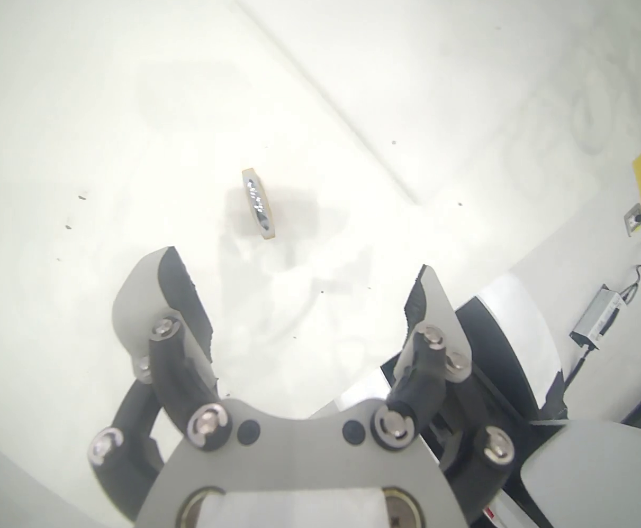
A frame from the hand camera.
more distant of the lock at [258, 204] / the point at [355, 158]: the point at [355, 158]
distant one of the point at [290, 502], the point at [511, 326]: the point at [511, 326]
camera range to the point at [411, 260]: 8.8 inches
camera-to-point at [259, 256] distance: 7.7 inches
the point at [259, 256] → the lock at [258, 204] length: 2.8 inches
